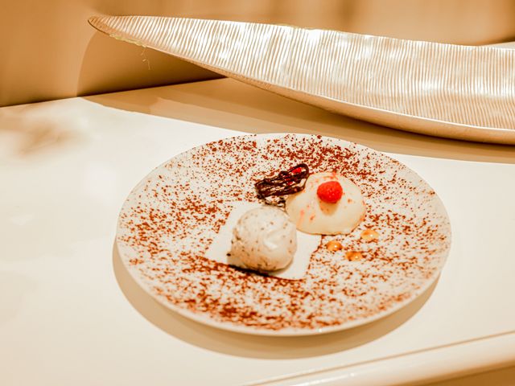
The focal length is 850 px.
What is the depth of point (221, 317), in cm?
59.7
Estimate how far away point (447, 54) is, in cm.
89.2
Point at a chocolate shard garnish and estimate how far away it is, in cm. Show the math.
Pixel: (283, 182)
Edge pixels: (257, 194), (308, 172)
Apparent size = sqrt((308 - 257)^2 + (194 - 172)^2) = 56 px
Actual size: about 4.8 cm
Depth = focal length * actual size / apparent size = 850 * 4.8 / 56 = 72.9 cm
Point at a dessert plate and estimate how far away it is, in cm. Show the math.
Pixel: (329, 277)
Edge pixels: (117, 233), (450, 243)
Apparent size = sqrt((450 - 117)^2 + (243 - 233)^2) = 333 px
Actual size: about 26.5 cm
Depth = focal length * actual size / apparent size = 850 * 26.5 / 333 = 67.6 cm
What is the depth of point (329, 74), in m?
0.858
